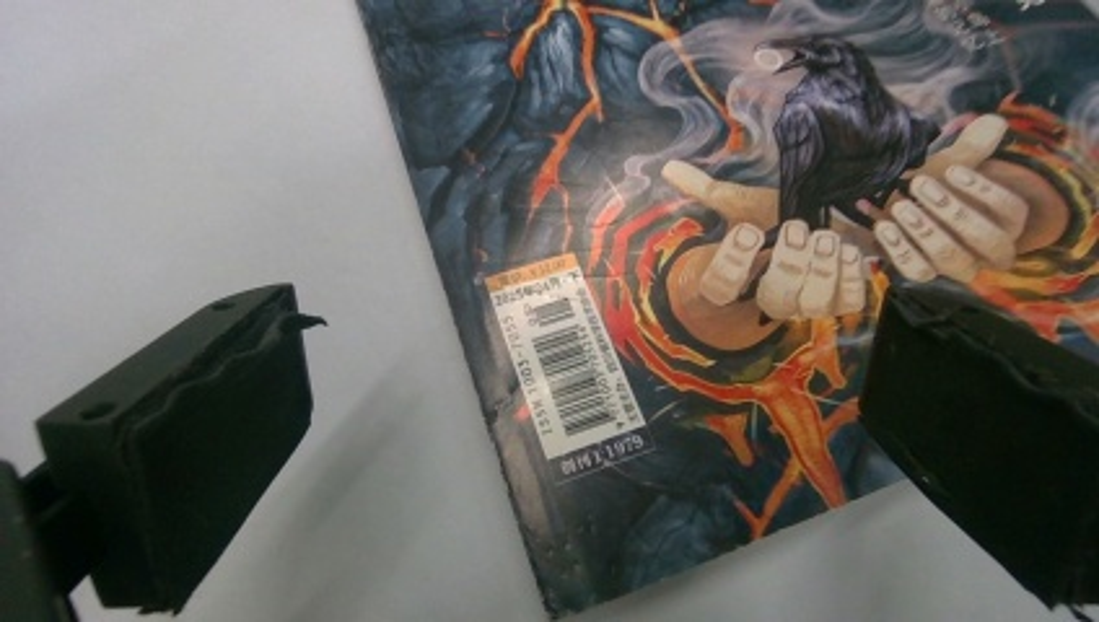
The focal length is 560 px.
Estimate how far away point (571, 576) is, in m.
0.105
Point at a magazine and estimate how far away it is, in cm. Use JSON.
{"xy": [701, 164], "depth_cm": 13.8}
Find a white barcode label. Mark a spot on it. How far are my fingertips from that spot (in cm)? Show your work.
Where the fingertips would meet: at (597, 348), depth ≈ 11.4 cm
White barcode label: at (584, 413), depth ≈ 11.8 cm
Ahead = object depth - fingertip depth = 11.8 - 11.4 = 0.4 cm
Right of the fingertips ≈ -0.2 cm
Down from the fingertips ≈ 1.4 cm
Straight-line distance = √(ahead² + right² + down²) = √(0.4² + (-0.2)² + 1.4²) = 1.5 cm
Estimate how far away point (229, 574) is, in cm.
10.4
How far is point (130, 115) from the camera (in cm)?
14.5
